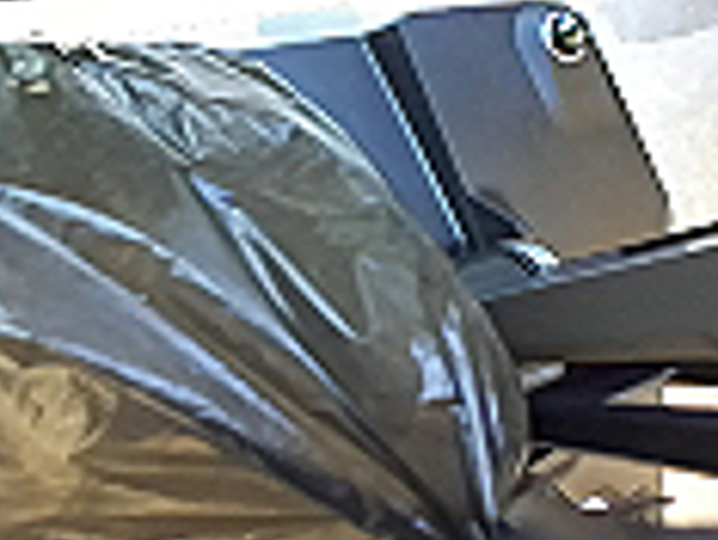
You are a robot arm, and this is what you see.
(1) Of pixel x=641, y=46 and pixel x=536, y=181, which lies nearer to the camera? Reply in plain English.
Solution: Closer: pixel x=536, y=181
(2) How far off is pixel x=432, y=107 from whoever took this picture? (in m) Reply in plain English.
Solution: 0.521 metres from the camera.
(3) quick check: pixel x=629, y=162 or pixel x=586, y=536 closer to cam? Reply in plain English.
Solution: Closer: pixel x=586, y=536
